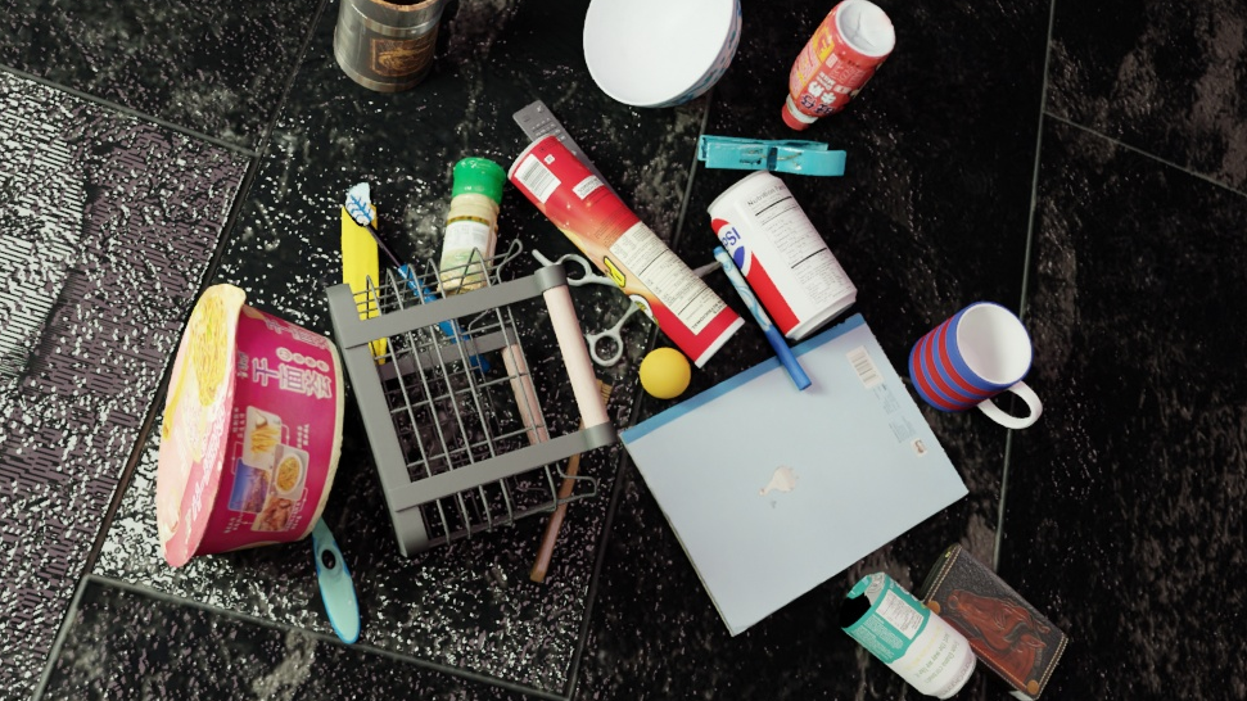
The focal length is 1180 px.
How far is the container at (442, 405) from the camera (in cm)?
76.6
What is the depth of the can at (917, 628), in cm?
91.5
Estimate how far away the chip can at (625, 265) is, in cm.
93.2
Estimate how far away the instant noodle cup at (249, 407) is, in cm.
76.2
